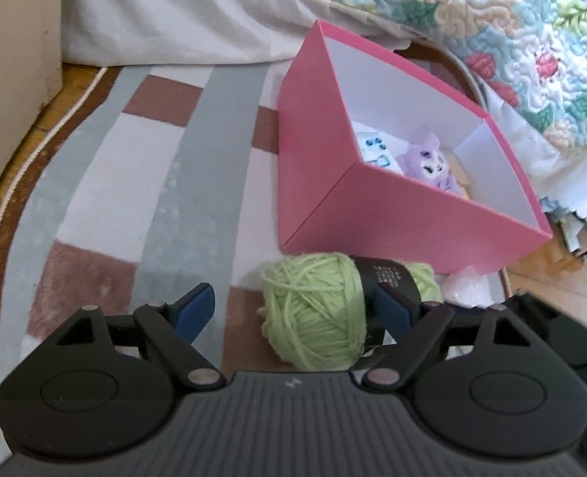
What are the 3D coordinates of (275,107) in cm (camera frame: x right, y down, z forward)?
(-2.0, -14.2, 31.0)

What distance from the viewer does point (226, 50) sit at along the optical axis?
0.946ft

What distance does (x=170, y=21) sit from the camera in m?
0.23

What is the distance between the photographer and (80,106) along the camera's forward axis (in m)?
0.21

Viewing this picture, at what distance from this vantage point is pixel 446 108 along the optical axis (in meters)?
0.33

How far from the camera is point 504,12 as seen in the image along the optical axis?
0.22 meters

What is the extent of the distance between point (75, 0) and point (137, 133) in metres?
0.17

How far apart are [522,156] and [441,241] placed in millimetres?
317

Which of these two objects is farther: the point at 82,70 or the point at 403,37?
the point at 403,37

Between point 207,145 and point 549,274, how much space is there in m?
0.67

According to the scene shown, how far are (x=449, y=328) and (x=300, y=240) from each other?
138 mm

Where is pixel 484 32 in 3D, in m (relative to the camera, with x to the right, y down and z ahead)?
(0.241, -0.250, 0.260)

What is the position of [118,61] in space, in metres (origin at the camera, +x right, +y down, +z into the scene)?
(-0.181, -0.180, 0.238)

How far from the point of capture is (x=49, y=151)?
178mm

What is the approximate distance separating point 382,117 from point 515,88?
8.23 inches

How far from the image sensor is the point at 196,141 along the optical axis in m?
0.24

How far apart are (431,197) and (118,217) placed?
7.98 inches

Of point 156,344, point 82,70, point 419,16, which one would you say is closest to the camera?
point 156,344

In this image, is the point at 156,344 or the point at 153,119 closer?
the point at 156,344

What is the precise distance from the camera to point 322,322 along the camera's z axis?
14.5 centimetres

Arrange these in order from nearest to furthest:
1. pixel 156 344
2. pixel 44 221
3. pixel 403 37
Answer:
pixel 156 344 < pixel 44 221 < pixel 403 37

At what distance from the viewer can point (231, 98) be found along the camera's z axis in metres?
0.29

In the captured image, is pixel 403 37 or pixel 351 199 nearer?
pixel 351 199
